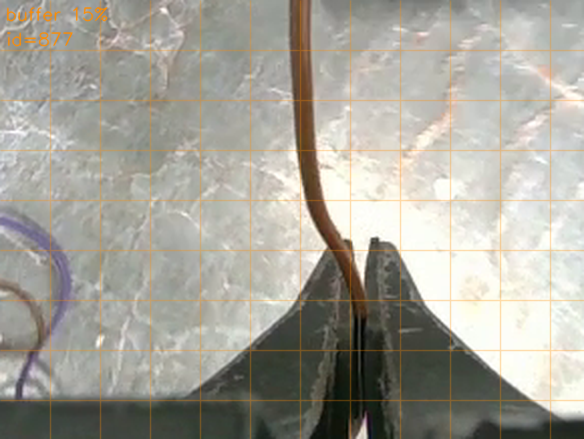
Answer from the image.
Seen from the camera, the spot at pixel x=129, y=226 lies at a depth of 229 mm.
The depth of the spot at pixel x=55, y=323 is 225 mm.
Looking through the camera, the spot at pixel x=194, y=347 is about 233 mm away.
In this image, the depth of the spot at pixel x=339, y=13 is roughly 240 mm.
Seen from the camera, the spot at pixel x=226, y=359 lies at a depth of 235 mm.
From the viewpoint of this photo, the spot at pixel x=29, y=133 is 222 mm away.
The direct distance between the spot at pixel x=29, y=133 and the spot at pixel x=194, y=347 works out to 75 mm.
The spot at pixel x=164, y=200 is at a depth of 230 mm.
